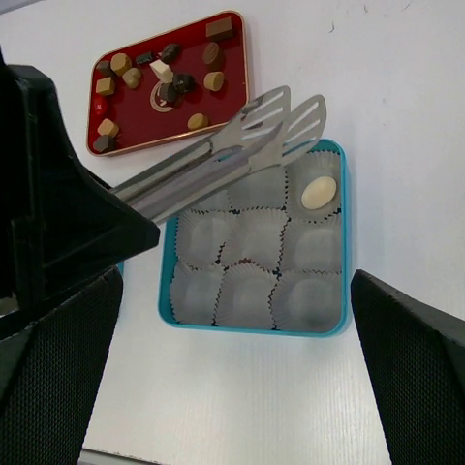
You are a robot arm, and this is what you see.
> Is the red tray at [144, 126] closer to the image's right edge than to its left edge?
No.
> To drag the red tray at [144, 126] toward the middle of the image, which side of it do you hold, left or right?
Right.
